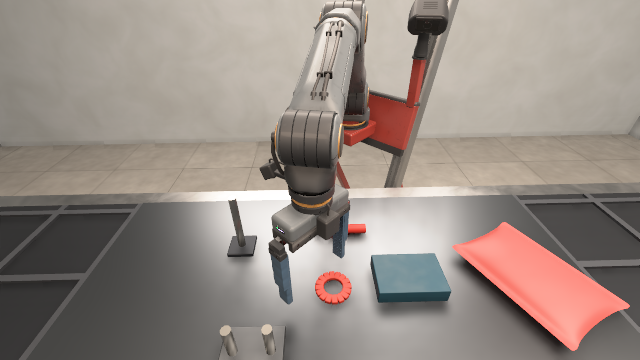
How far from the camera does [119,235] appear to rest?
0.70 metres

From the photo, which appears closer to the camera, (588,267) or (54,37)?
(588,267)

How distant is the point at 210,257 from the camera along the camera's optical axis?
2.098ft

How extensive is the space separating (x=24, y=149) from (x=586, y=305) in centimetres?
419.5

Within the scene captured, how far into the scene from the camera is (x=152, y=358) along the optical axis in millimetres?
470

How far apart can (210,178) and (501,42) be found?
8.972 ft

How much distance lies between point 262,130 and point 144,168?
1105mm

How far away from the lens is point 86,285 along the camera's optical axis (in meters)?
0.58

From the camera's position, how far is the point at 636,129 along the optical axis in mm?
2989

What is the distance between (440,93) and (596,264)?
242.7cm

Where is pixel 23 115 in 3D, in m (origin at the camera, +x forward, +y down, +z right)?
(2.820, -0.613, -2.817)

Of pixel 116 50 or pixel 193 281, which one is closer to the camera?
pixel 193 281

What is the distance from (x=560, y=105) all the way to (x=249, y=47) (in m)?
2.98

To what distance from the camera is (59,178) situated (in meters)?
2.50

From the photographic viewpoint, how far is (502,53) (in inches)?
102.32

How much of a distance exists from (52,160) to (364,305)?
340.9 cm

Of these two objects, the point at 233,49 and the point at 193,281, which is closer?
the point at 193,281

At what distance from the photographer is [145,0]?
232.0cm

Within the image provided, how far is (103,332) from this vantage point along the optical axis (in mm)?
506

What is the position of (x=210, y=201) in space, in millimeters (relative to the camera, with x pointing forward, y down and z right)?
(800, 58, -295)

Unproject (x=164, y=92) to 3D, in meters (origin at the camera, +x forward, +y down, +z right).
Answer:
(2.727, -0.804, -1.428)

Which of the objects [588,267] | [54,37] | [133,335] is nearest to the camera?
[133,335]

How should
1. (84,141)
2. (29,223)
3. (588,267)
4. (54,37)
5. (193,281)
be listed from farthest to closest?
(84,141)
(54,37)
(29,223)
(588,267)
(193,281)
